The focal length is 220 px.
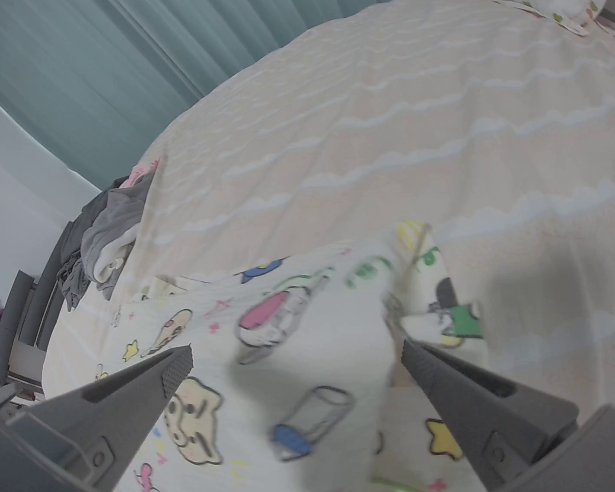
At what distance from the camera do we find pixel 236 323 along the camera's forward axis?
0.371 feet

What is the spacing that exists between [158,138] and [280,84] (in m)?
1.017

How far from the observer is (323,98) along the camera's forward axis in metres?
0.284

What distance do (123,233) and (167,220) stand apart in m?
0.134

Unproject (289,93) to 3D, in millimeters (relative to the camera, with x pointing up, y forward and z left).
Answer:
(280, 361, 29)

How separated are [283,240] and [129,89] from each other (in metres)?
1.770

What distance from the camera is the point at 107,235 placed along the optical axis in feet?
1.101

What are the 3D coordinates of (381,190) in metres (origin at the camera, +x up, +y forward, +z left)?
(0.041, 0.163, -0.057)

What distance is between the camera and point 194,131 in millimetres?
595

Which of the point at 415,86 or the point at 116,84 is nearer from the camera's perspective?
the point at 415,86

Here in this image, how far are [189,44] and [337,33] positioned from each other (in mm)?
995

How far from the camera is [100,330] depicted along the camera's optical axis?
0.285 metres

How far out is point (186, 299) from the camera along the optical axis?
0.167 metres

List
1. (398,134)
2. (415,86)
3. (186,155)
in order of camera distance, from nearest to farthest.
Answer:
(398,134), (415,86), (186,155)

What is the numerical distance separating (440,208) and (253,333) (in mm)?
135

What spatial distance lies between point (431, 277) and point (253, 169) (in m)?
0.233

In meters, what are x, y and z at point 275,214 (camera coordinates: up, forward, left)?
(0.029, 0.205, 0.029)

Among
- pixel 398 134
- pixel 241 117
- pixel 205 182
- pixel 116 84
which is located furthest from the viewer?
pixel 116 84

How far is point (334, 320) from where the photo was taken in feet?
0.308

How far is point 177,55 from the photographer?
2.996ft

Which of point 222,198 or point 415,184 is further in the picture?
point 222,198

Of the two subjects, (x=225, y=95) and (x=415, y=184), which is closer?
(x=415, y=184)

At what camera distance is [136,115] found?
3.926ft
